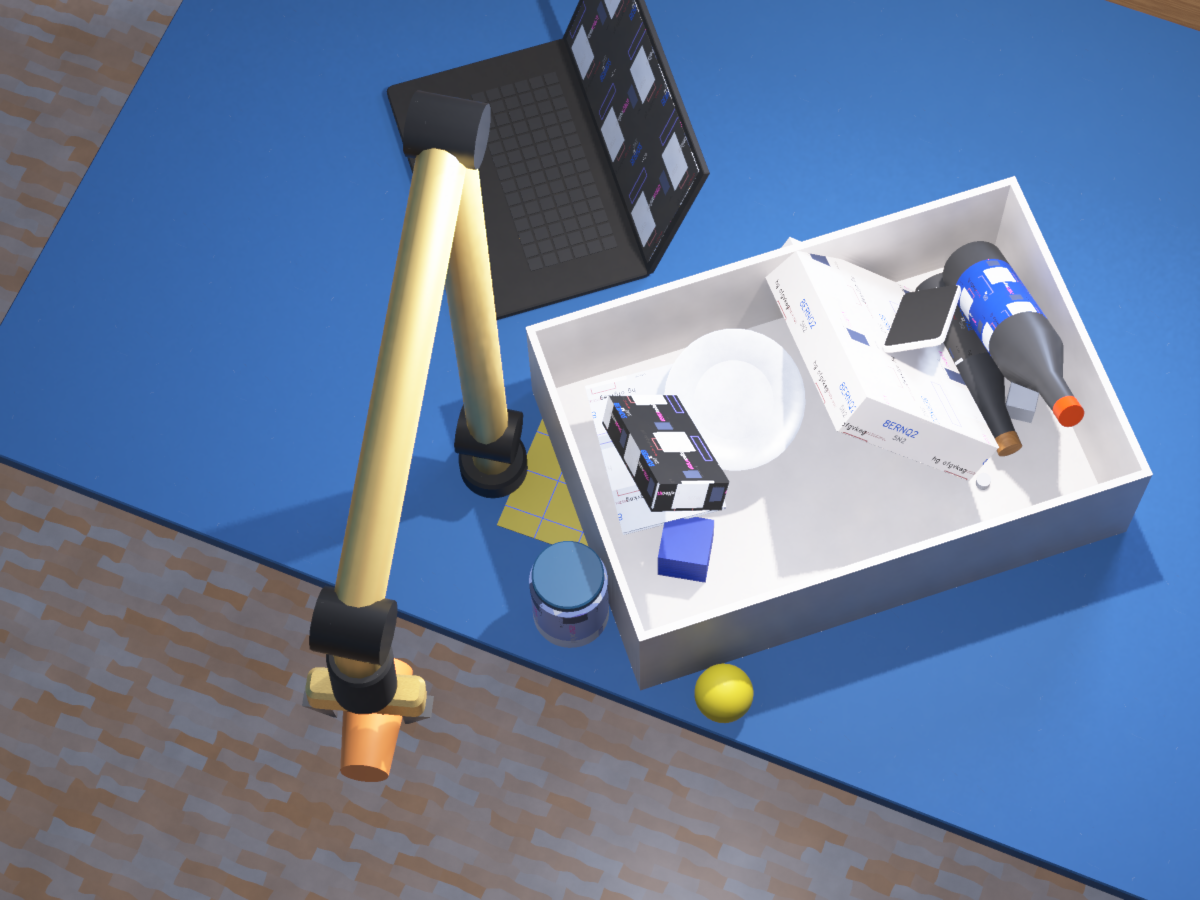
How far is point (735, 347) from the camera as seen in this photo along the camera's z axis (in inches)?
115.09

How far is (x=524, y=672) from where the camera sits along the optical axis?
11.801 feet

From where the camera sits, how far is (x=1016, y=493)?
2988mm

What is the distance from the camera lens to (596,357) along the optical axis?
9.889 feet

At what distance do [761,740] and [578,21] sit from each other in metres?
0.943

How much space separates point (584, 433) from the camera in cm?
302.9

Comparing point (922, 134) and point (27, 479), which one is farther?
point (27, 479)

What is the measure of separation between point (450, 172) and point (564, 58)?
97.2 centimetres

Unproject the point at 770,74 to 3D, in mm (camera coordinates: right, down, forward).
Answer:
(216, -477, 3228)

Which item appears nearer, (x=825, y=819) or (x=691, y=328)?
(x=691, y=328)

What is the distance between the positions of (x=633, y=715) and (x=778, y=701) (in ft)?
2.288

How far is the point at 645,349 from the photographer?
3039 mm

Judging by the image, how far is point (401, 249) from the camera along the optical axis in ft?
7.560

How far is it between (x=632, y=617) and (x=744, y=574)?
23.9 centimetres

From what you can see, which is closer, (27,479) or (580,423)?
(580,423)

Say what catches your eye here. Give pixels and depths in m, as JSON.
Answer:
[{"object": "ball", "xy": [723, 693], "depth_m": 2.831}, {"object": "plate", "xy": [740, 396], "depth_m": 2.928}]

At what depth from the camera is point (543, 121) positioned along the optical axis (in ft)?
10.474

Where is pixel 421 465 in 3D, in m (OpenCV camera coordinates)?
(-0.212, 0.018, 3.020)
